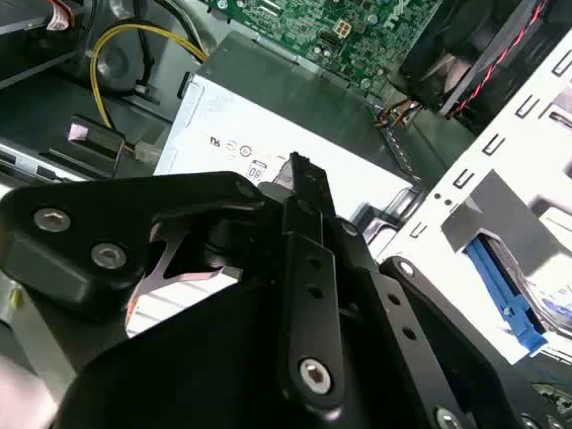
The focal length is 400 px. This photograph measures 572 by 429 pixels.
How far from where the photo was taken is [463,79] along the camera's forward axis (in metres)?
0.197

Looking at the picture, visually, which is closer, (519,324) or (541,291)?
(519,324)

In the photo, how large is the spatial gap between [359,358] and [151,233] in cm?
5.0

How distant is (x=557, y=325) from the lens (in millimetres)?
307

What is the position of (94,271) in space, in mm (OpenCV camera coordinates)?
(-33, 10, 67)

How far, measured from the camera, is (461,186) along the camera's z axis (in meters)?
0.212

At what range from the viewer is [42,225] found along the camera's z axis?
0.070 m

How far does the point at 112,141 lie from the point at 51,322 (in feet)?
0.569

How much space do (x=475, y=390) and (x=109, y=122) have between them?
0.280 m

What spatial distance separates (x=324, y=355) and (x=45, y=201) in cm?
6.0

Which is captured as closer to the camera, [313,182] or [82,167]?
[313,182]

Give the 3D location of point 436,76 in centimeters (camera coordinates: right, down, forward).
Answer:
(8.9, -8.2, 23.6)

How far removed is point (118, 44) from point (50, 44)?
0.061 m

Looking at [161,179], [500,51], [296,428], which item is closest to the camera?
[296,428]

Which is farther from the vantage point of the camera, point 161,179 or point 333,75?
point 333,75

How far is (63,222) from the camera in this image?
0.073 metres

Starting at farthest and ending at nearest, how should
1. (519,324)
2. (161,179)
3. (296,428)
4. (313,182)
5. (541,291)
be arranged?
(541,291) > (519,324) > (313,182) > (161,179) > (296,428)

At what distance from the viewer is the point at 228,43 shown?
28.2cm

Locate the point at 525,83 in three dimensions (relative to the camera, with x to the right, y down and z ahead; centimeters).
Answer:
(10.8, -5.9, 18.1)

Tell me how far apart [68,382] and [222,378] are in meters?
0.024

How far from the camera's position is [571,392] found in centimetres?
190.6

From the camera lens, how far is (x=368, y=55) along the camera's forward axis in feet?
1.055

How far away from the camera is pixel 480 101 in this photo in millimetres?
201
